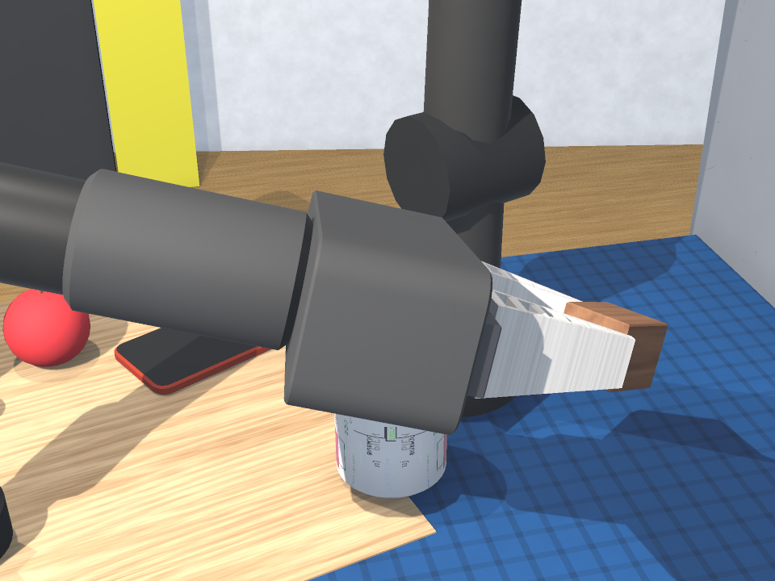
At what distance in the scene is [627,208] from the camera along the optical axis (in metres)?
2.851

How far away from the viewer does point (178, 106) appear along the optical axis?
9.388 ft

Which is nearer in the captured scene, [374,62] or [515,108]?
[515,108]

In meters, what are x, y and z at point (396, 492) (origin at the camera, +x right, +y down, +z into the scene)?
(0.006, 0.128, 0.667)

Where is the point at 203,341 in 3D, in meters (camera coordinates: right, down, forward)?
(-0.144, 0.040, 0.825)

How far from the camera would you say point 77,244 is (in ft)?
1.094

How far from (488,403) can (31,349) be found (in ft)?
1.112

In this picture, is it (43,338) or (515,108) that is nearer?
(515,108)

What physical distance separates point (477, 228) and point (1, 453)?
1.178 feet

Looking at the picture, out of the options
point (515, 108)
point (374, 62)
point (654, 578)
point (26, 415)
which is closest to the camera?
point (654, 578)

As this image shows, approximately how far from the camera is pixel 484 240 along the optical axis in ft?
2.313

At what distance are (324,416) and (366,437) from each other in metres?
0.109

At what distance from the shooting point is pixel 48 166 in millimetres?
2894

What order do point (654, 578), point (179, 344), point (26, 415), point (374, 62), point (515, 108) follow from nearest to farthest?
point (654, 578), point (515, 108), point (26, 415), point (179, 344), point (374, 62)

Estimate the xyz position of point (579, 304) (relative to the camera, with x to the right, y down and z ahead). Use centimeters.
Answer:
(6.9, 0.5, 37.8)

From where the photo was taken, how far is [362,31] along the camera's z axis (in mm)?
3044

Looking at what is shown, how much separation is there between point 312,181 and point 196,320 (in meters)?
2.693

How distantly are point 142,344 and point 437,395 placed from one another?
0.548 metres

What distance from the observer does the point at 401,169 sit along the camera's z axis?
2.280ft

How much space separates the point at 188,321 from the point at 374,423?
307 mm

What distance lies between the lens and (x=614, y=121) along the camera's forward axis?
319.8 cm

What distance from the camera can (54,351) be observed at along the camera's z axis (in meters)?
0.784

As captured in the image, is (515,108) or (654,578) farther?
(515,108)
